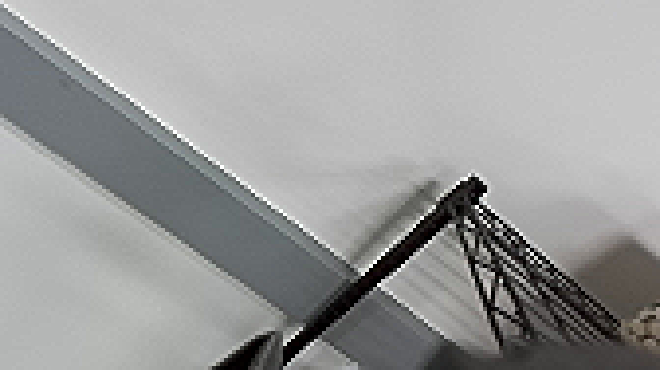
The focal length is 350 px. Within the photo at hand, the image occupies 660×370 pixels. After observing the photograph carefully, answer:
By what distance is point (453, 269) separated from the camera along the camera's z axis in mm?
564

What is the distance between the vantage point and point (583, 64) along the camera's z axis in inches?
16.12

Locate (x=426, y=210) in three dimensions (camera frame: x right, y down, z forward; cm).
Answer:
(14.7, 2.3, 51.3)

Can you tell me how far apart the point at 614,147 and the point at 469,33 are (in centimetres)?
24.5

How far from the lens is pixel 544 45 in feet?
1.324

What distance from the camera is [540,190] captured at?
0.483 m

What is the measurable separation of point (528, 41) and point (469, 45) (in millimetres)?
66

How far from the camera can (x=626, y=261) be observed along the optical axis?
20.39 inches

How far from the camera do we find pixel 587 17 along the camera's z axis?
0.389 meters

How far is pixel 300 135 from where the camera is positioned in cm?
47.8

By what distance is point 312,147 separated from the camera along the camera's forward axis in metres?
0.484

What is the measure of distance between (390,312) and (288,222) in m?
0.221

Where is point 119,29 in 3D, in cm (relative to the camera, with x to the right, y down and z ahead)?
(-25.6, -20.6, 43.6)

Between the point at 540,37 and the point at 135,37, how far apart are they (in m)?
0.485
